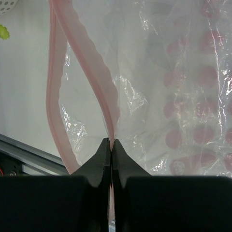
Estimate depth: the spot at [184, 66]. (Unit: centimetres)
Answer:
23.7 cm.
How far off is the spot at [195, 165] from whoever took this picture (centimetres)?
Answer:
28.0 cm.
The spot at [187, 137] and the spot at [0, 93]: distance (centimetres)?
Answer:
35.2 cm.
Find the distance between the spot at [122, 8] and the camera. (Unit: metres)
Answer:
0.238 m.
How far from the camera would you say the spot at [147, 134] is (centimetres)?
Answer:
28.8 cm.
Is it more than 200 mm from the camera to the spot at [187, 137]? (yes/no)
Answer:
Yes.
